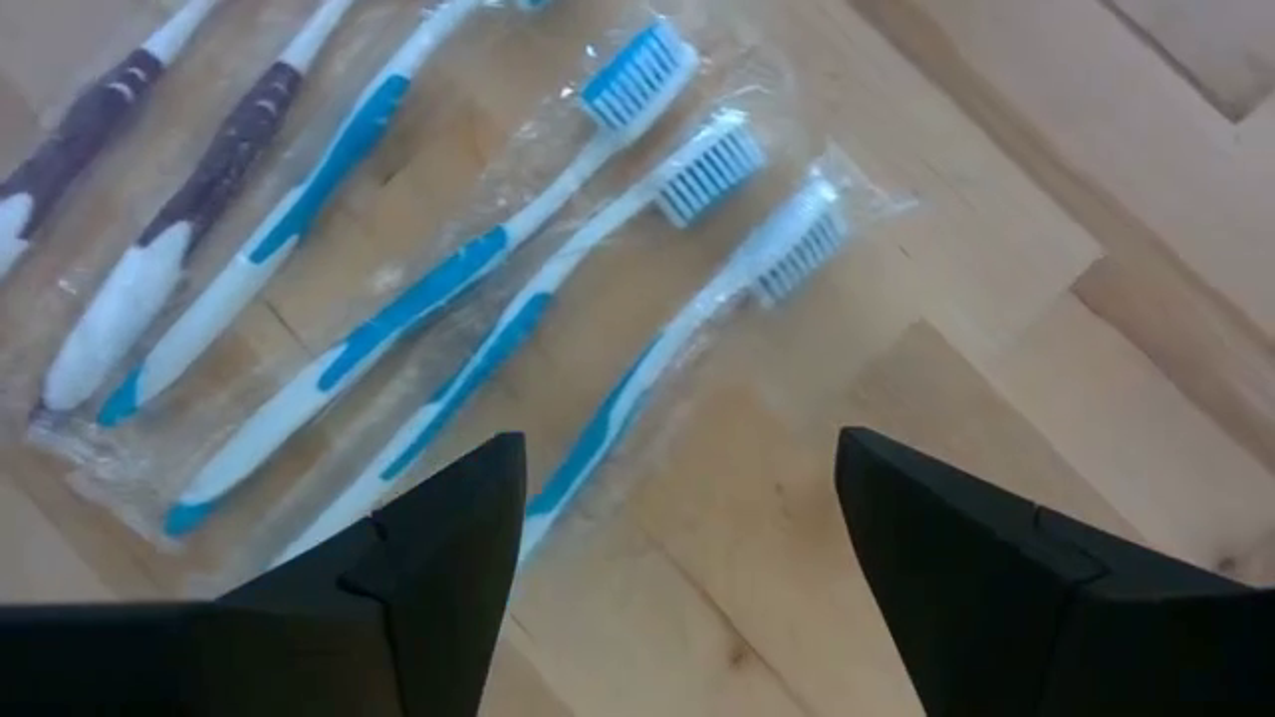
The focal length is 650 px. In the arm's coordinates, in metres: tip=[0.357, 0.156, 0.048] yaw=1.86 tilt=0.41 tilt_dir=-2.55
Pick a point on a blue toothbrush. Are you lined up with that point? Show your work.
Blue toothbrush: at (706, 170)
Going straight down, the gripper lands at: (704, 434)
Error right in the image ~ 0.001 m
Error up in the image ~ 0.064 m
Image right, in the arm's axes = (cos(yaw), sin(yaw)) = (cos(1.86), sin(1.86)) = (-0.285, 0.958)
Image up, in the arm's axes = (-sin(yaw), cos(yaw)) = (-0.958, -0.285)
Move = error right * image right + error up * image up = 0.001 * (-0.285, 0.958) + 0.064 * (-0.958, -0.285) = (-0.062, -0.017) m
Goal = tip + move = (0.357, 0.156) + (-0.062, -0.017) = (0.295, 0.139) m
Distance to move = sqrt((-0.062)**2 + (-0.017)**2) = 0.064 m
Lined up (within 0.02 m)? 0.064 >= 0.02, so no
